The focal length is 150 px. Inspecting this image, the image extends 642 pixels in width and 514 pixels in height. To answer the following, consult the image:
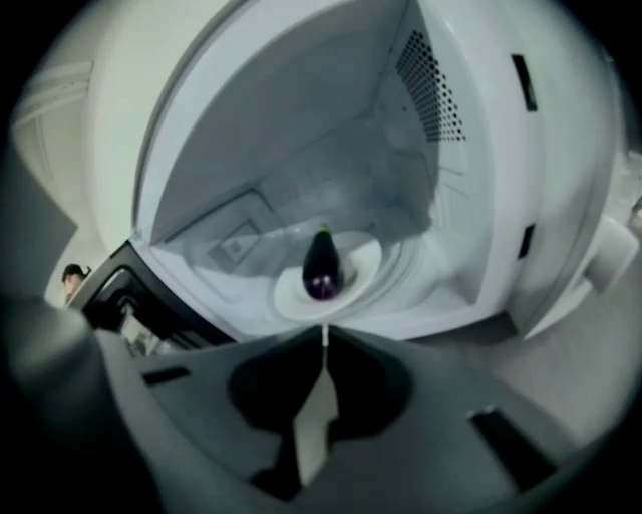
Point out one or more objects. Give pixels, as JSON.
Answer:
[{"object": "round white plate", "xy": [369, 259]}, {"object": "eggplant", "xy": [321, 269]}]

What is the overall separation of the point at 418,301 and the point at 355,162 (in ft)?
0.834

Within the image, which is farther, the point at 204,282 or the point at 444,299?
the point at 204,282

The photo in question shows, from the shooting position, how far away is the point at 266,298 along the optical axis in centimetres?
23.0

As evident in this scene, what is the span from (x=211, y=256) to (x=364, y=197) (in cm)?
29.9

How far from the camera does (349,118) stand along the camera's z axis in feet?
0.655

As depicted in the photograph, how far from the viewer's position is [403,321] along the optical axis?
0.108 meters

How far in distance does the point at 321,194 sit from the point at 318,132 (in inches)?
4.88

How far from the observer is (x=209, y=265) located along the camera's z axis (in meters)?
0.203

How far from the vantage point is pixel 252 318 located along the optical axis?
0.203m

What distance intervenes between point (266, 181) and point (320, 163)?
0.428 feet

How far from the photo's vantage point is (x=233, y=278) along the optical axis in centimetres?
23.5

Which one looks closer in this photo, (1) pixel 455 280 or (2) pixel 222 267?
(1) pixel 455 280

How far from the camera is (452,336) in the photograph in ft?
0.345

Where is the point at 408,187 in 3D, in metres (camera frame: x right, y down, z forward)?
(0.111, -0.089, 0.174)

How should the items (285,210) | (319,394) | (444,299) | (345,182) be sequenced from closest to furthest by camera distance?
(444,299) < (319,394) < (345,182) < (285,210)

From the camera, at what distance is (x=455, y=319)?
3.69 inches

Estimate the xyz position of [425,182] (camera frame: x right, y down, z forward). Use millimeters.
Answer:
(90, -65, 112)
